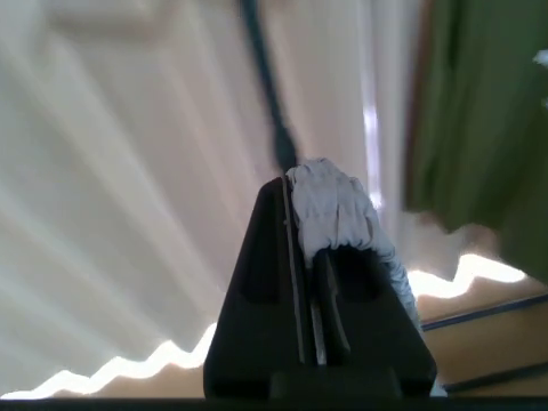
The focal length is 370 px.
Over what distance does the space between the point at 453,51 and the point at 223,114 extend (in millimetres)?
356

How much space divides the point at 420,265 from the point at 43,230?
93.1cm

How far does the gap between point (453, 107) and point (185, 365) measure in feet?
3.586

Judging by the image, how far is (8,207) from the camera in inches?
26.28

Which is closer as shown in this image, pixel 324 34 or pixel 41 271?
pixel 324 34

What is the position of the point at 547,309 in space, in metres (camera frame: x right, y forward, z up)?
(0.765, 1.047, -0.293)

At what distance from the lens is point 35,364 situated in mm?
1089

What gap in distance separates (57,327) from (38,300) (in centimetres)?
13.7

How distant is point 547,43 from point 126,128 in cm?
57.7

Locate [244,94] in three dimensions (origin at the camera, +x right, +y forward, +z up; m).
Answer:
(-0.049, 0.596, 0.177)

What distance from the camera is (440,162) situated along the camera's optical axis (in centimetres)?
68.4

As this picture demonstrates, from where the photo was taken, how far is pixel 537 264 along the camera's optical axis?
0.665 metres

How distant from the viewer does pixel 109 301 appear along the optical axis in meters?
0.950

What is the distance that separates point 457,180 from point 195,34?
49.1cm

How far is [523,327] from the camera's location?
1.035 metres

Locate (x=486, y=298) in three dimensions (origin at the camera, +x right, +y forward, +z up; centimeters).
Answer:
(62.1, 109.4, -27.4)

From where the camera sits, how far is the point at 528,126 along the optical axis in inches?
20.78

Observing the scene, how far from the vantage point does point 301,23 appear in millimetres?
538

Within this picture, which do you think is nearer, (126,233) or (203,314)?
(126,233)

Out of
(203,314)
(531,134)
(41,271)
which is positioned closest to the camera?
(531,134)

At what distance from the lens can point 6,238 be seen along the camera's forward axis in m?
0.723

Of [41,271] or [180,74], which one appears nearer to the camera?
[180,74]

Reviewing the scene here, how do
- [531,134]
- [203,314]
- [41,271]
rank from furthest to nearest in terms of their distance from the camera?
[203,314] → [41,271] → [531,134]
